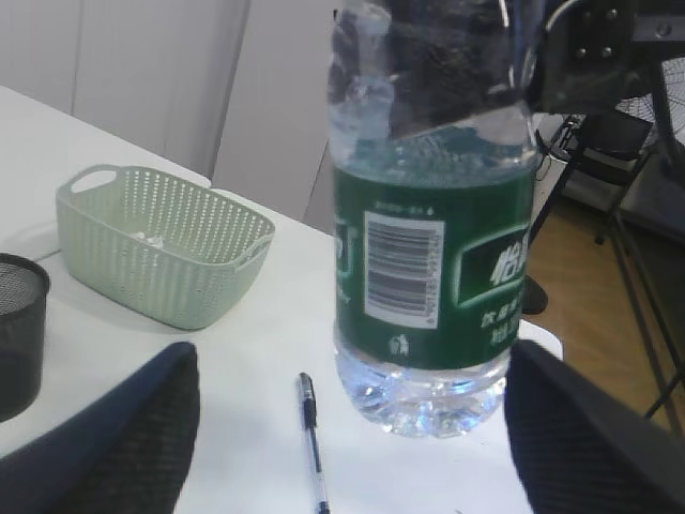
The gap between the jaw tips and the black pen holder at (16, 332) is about 33.9 centimetres.
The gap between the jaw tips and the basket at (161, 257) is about 41.2 centimetres.
